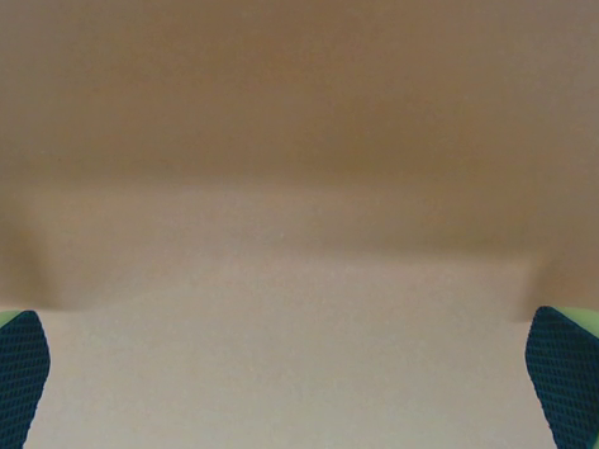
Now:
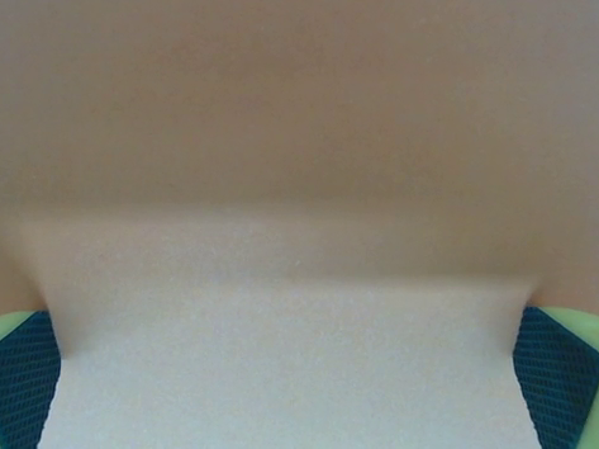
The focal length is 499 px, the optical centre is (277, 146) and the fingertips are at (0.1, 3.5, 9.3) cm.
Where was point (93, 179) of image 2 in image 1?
[96, 154]
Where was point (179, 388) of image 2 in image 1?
[172, 359]
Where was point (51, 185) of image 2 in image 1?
[58, 159]
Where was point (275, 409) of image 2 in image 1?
[264, 382]
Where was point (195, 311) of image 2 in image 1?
[188, 281]
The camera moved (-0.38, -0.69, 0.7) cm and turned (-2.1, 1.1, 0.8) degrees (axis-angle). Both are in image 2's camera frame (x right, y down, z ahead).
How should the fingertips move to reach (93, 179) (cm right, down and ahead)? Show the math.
In image 1: (96, 154)
Lens distortion: small
With the camera's turn undone = (96, 154) rotated by (2.1, -1.1, -0.8) degrees = (85, 138)
Shift in y = 138 − 179 = -41 px
Pixels from centre = 138 − 146 = -8 px
Depth = (focal length × move down − pixels from centre × move ahead) ÷ shift = (499 × (-0.69) − (-8) × 0.7) ÷ (-41) = (-344.31 − (-5.6)) ÷ (-41) = -338.71 ÷ (-41) = 8.3 cm
Right of the camera = (x − centre x) × depth ÷ focal length = (93 − 277) × 8.3 ÷ 499 = -3.1 cm
Down from the camera = (y − centre y) × depth ÷ focal length = (179 − 146) × 8.3 ÷ 499 = 0.5 cm
From the fingertips = (right, down, depth) − fingertips = (-3.1, 0.5, 8.3) − (0.1, 3.5, 9.3) = (-3.2, -3.0, -1.0) cm
Between the fingers? no
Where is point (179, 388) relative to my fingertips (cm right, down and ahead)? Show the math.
In image 1: (172, 359)
Lens distortion: small
With the camera's turn undone = (172, 359) rotated by (2.1, -1.1, -0.8) degrees = (166, 340)
Shift in y = 340 − 388 = -48 px
Pixels from centre = 340 − 146 = 194 px
Depth = (focal length × move down − pixels from centre × move ahead) ÷ shift = (499 × (-0.69) − 194 × 0.7) ÷ (-48) = (-344.31 − 135.8) ÷ (-48) = -480.11 ÷ (-48) = 10.0 cm
Right of the camera = (x − centre x) × depth ÷ focal length = (179 − 277) × 10.0 ÷ 499 = -2.0 cm
Down from the camera = (y − centre y) × depth ÷ focal length = (388 − 146) × 10.0 ÷ 499 = 4.8 cm
From the fingertips = (right, down, depth) − fingertips = (-2.0, 4.8, 10.0) − (0.1, 3.5, 9.3) = (-2.1, 1.3, 0.7) cm
Between the fingers? maybe
